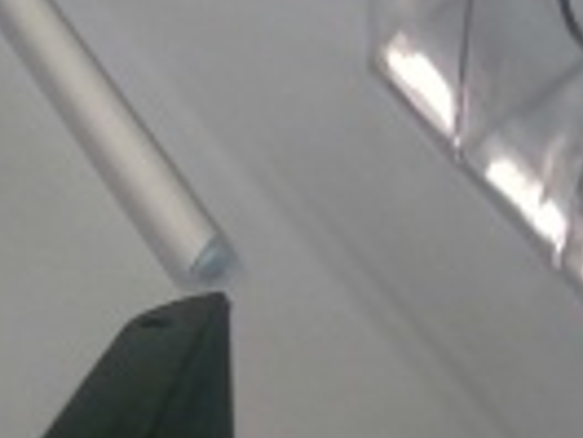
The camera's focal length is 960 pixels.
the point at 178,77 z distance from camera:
28.9 centimetres
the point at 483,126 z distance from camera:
23.7 centimetres
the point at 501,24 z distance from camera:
20.1 centimetres
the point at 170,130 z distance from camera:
28.1 centimetres
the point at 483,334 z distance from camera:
24.6 centimetres
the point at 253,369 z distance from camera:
24.7 centimetres
